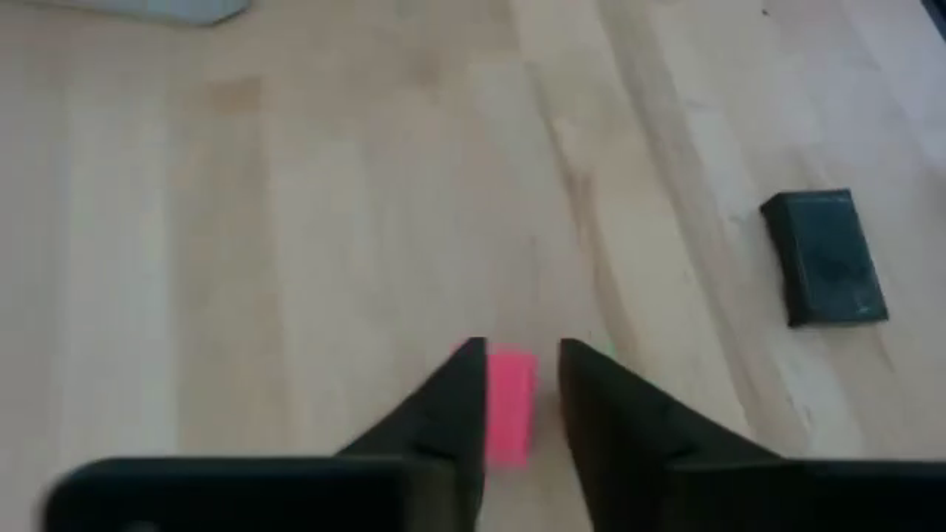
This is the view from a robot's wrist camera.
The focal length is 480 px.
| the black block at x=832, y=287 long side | 6 centimeters |
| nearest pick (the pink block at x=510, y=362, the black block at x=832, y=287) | The pink block |
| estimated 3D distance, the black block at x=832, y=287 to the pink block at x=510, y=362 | 15 centimeters |
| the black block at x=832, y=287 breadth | 4 centimeters |
